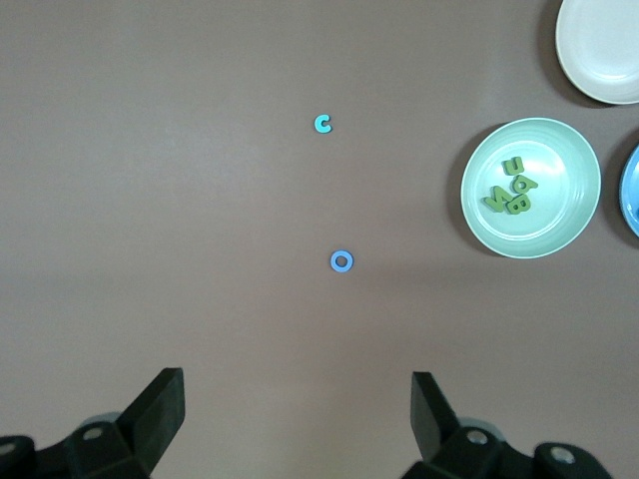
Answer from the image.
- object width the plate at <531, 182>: 19.5 cm.
